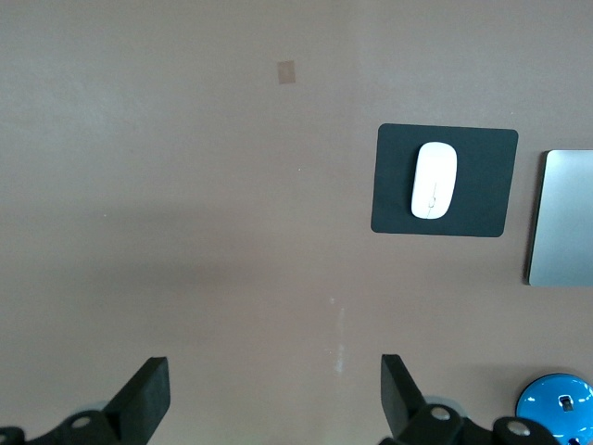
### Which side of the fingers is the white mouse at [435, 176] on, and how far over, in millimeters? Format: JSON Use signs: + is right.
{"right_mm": 205}

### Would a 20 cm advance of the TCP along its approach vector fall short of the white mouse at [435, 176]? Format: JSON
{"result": true}

